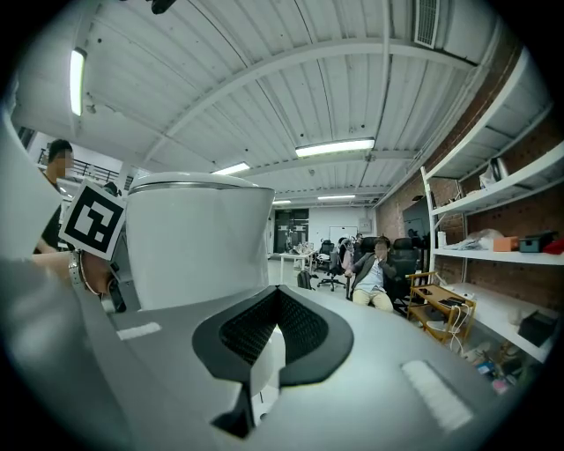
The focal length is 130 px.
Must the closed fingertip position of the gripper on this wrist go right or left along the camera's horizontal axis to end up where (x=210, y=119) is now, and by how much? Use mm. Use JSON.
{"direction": "left", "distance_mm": 1069}

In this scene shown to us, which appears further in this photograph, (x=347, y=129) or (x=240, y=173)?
(x=240, y=173)

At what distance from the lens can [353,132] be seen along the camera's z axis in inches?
69.26

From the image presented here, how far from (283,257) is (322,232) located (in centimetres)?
234.6

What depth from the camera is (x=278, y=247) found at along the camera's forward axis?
4.91m

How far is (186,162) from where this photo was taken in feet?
9.02

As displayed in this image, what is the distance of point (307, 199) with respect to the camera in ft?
15.10

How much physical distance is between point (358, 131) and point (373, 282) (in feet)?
7.21

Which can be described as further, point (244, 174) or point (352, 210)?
point (352, 210)

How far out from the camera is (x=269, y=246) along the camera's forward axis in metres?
5.06

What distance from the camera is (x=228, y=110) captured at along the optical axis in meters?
1.49

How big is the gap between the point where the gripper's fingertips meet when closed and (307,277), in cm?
273.5

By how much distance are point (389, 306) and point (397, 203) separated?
10.459 feet

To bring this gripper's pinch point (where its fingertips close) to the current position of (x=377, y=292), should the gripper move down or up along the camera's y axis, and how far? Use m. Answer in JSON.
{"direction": "down", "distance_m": 0.699}

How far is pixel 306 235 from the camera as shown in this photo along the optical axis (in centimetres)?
485.2

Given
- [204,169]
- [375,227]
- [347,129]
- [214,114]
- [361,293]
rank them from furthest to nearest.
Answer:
[375,227], [204,169], [347,129], [214,114], [361,293]

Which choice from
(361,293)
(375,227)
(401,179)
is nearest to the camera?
(361,293)

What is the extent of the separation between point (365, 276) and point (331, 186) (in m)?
3.31

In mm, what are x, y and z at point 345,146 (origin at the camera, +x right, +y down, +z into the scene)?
(921, -1094, 1647)

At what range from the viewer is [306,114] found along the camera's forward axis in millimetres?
1571

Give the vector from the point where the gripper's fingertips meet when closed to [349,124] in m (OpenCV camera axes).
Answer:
(1.053, -1.549, 1.515)

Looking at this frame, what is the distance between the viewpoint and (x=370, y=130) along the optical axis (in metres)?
1.64

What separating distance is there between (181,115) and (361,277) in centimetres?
327.4

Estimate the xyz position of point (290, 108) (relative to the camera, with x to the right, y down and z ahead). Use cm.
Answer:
(13.6, -155.4, 148.4)

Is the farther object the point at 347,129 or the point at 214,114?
the point at 347,129

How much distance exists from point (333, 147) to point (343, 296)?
2589 mm

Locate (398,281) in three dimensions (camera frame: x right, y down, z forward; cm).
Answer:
(121.9, 60.1, 104.4)
